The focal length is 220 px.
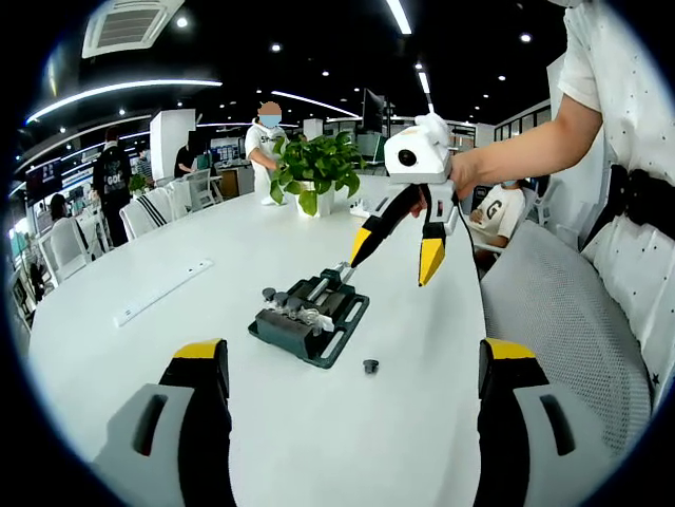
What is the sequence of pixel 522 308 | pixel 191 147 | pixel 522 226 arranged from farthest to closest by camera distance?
1. pixel 191 147
2. pixel 522 226
3. pixel 522 308

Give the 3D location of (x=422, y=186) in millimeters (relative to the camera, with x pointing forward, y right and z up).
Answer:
(273, 96, 81)

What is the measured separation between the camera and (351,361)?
254 millimetres

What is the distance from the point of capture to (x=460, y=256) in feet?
1.706

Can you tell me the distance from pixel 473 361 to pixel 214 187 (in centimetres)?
362.3

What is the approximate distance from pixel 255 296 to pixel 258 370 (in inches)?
6.50

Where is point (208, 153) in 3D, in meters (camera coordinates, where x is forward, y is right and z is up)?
(3.118, -2.489, 1.670)

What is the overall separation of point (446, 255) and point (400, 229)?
0.195 m

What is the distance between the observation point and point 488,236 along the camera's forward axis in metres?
0.998

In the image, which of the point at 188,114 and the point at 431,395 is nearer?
the point at 431,395

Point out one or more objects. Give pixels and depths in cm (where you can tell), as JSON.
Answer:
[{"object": "stopper", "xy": [369, 365], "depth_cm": 23.4}, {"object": "vise", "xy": [311, 314], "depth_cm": 26.2}, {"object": "grey mesh chair", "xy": [570, 318]}]

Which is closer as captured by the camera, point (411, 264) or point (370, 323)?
point (370, 323)

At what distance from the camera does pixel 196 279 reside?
0.408 m

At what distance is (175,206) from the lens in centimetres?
84.5

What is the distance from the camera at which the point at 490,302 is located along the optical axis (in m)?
0.349

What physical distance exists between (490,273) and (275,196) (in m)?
0.661

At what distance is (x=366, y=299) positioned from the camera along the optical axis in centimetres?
36.1

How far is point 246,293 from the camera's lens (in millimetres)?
379
